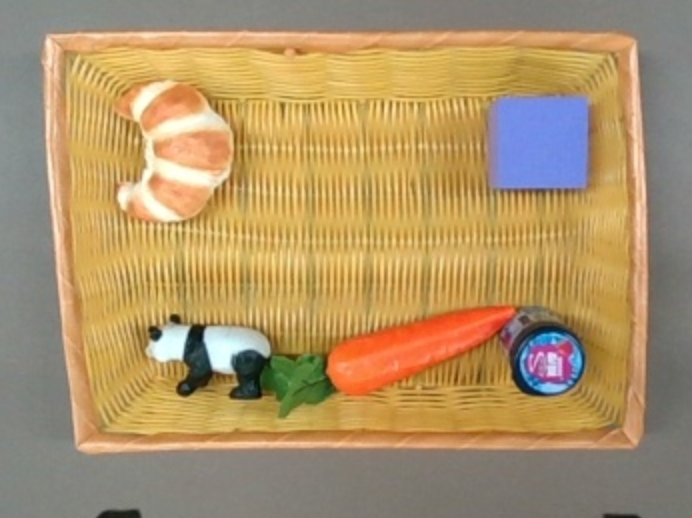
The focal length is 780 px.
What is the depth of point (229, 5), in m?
0.571
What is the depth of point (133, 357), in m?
0.572
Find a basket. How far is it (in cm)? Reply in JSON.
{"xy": [359, 219], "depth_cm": 58.1}
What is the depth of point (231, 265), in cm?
58.0
